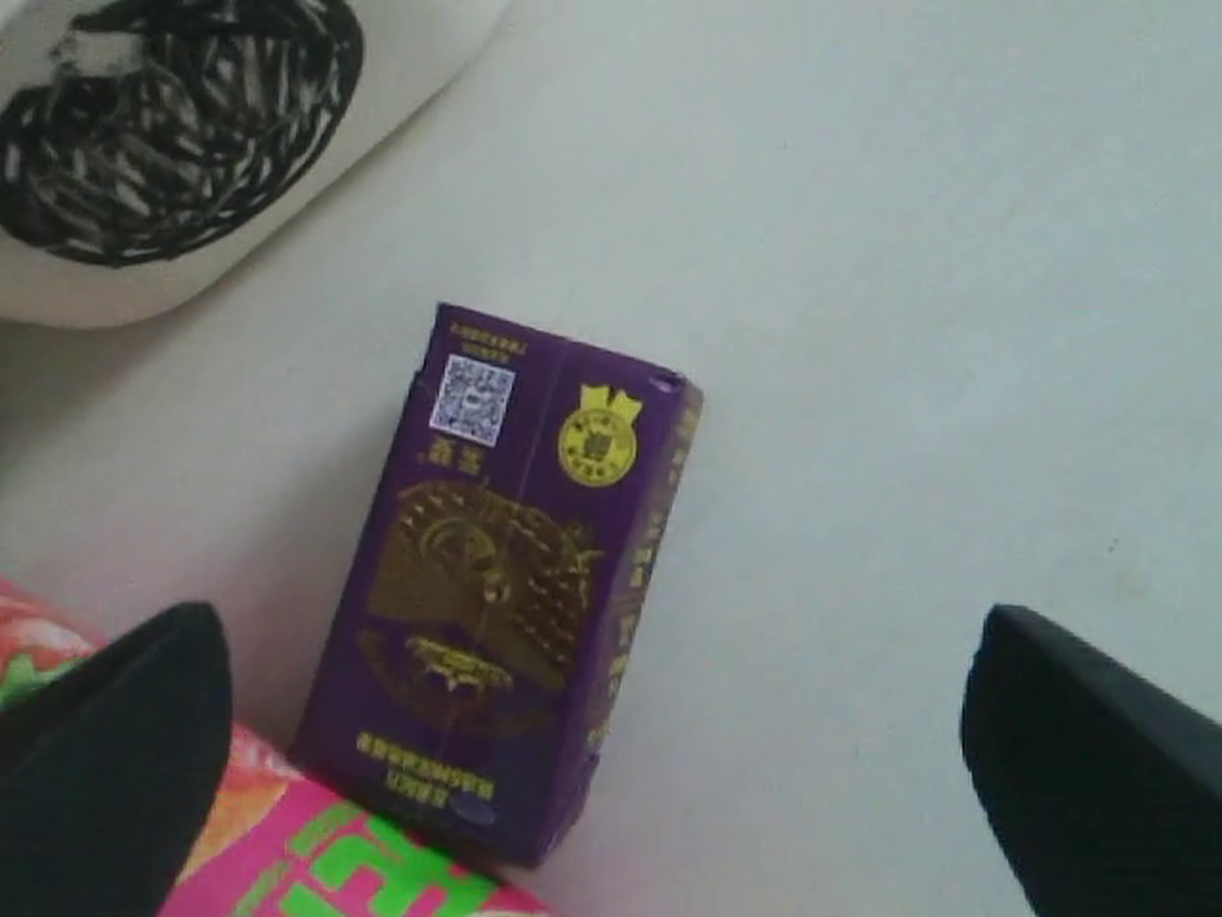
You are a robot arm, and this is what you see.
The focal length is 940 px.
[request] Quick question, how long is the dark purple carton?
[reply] I'd say 3.4 in.
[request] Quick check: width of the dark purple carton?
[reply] That'd be about 2.1 in.
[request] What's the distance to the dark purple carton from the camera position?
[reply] Close to 6.3 in.
